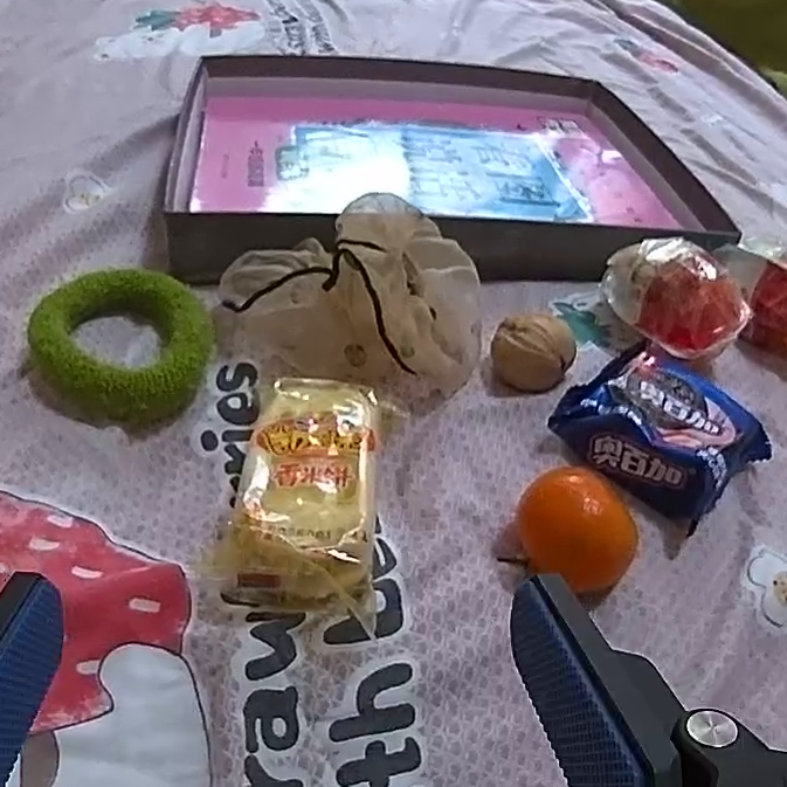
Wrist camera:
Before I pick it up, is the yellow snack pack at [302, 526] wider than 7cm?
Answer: No.
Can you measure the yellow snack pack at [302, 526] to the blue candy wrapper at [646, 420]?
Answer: 12cm.
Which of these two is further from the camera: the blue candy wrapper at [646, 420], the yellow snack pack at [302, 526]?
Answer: The blue candy wrapper.
